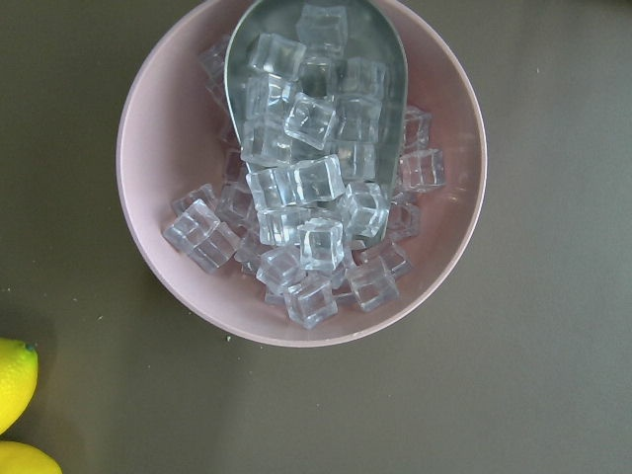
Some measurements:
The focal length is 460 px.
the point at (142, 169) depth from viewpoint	266 millimetres
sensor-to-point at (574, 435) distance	349 millimetres
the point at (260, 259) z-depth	280 millimetres
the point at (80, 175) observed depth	346 millimetres
